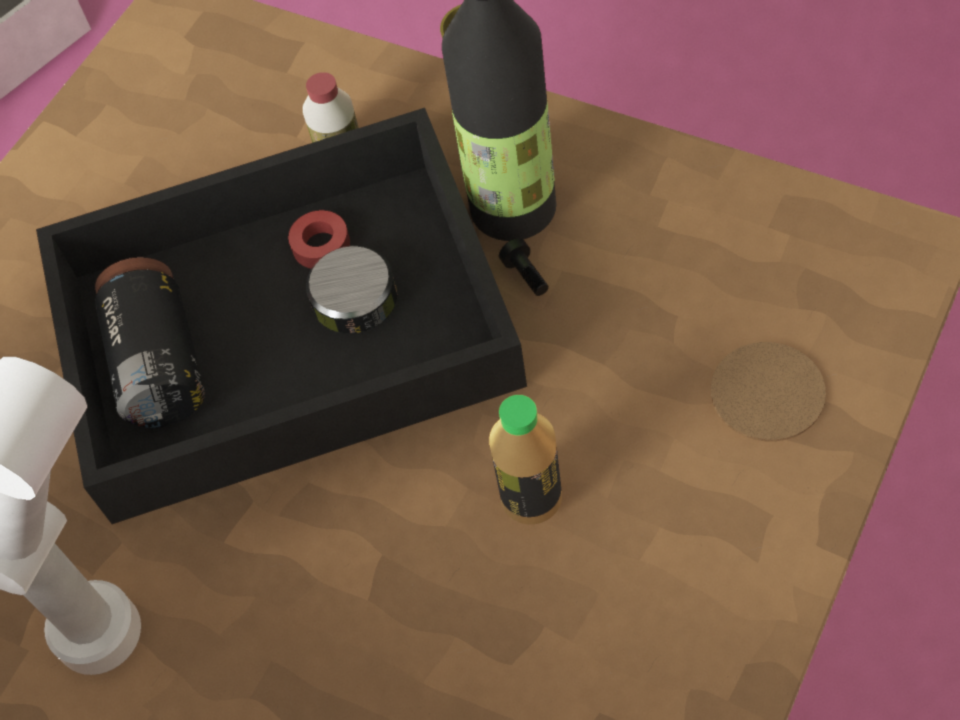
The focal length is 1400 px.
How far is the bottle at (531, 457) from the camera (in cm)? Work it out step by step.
Physical size ≈ 5.3 cm
Edge pixels: (494, 465), (557, 453)
Apparent size = √((557 − 494)² + (465 − 453)²) = 64 px
Depth = focal length × physical size ÷ apparent size = 1400 × 5.3 ÷ 64 = 115.9 cm
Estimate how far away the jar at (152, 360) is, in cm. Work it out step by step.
Physical size ≈ 16.4 cm
Edge pixels: (130, 258), (166, 425)
Apparent size = √((166 − 130)² + (425 − 258)²) = 171 px
Depth = focal length × physical size ÷ apparent size = 1400 × 16.4 ÷ 171 = 134.3 cm
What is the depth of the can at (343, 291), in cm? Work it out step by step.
Physical size ≈ 8.4 cm
Edge pixels: (309, 301), (393, 277)
Apparent size = √((393 − 309)² + (301 − 277)²) = 87 px
Depth = focal length × physical size ÷ apparent size = 1400 × 8.4 ÷ 87 = 135.2 cm
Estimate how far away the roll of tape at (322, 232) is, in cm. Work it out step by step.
Physical size ≈ 5.8 cm
Edge pixels: (292, 250), (342, 221)
Apparent size = √((342 − 292)² + (250 − 221)²) = 58 px
Depth = focal length × physical size ÷ apparent size = 1400 × 5.8 ÷ 58 = 140.0 cm
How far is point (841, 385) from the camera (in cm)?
126.8
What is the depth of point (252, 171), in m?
1.37
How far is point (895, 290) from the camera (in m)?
1.31
